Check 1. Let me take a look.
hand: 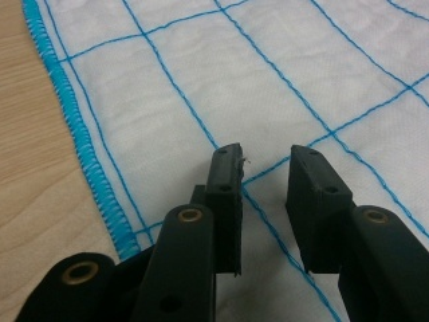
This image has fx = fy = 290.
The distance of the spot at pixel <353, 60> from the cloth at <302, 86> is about 0.035 meters.
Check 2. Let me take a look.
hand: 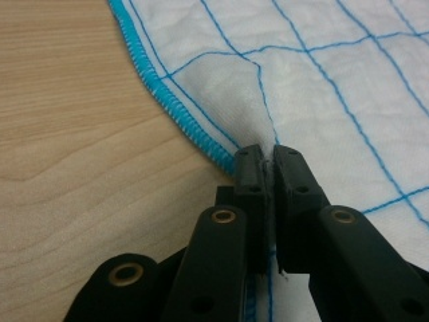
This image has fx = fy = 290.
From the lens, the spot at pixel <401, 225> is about 0.117 meters away.
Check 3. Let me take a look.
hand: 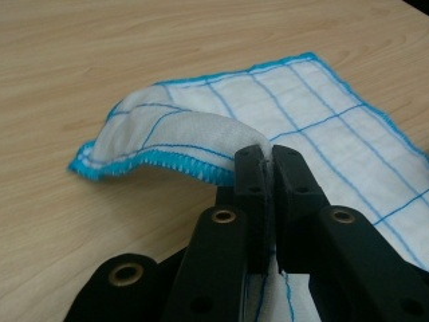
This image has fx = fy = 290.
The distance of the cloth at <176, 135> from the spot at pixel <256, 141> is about 0.041 meters.
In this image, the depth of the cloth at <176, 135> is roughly 0.138 meters.
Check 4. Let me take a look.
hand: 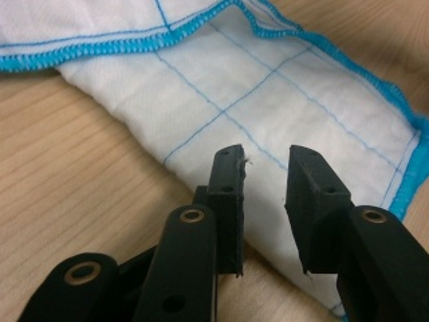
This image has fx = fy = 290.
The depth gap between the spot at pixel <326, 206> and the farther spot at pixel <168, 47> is 0.083 meters.
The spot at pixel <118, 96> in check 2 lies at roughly 0.132 meters from the camera.
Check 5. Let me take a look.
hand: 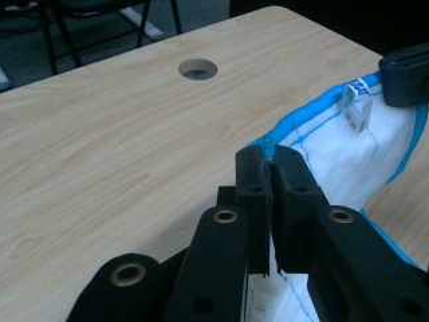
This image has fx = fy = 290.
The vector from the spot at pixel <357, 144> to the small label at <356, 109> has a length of 0.016 meters.
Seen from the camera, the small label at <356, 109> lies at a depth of 0.113 meters.
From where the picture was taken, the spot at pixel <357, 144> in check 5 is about 0.120 meters away.
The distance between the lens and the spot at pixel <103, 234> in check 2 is 0.103 meters.
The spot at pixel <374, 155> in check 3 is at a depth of 0.232 meters.
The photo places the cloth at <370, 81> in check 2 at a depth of 0.157 meters.
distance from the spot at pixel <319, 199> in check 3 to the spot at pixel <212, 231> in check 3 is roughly 0.030 meters
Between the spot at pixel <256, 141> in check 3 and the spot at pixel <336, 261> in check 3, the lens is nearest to the spot at pixel <336, 261> in check 3.
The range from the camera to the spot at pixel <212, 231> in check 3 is 0.067 meters.
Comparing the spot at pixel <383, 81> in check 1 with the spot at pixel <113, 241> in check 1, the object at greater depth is the spot at pixel <383, 81> in check 1.
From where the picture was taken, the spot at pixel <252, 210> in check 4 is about 0.116 meters away.
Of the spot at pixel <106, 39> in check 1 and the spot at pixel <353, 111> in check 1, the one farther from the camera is the spot at pixel <106, 39> in check 1.
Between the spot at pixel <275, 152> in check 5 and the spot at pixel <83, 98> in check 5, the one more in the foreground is the spot at pixel <275, 152> in check 5.
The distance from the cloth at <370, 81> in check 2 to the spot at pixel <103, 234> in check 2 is 0.154 meters.
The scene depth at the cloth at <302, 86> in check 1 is 0.136 meters.
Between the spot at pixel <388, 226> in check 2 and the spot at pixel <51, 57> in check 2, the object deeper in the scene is the spot at pixel <51, 57> in check 2.
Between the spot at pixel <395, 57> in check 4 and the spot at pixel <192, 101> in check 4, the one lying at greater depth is the spot at pixel <395, 57> in check 4.
